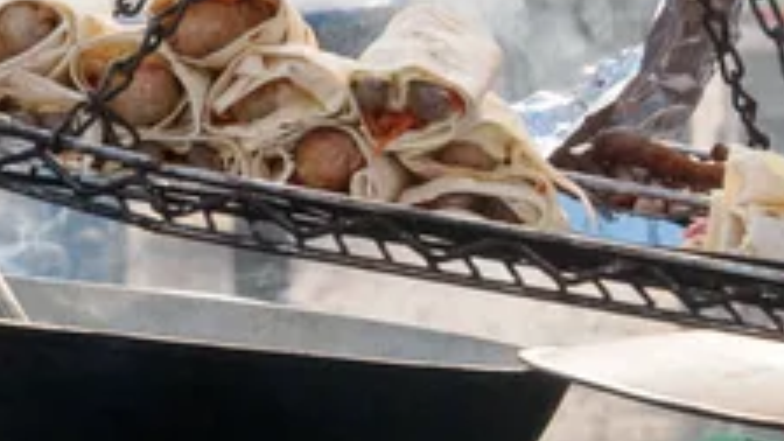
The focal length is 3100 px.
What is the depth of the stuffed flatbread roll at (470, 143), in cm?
217.4
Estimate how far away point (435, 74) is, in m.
2.199
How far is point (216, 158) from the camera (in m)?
2.166
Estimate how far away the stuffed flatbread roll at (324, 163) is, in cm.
215.5
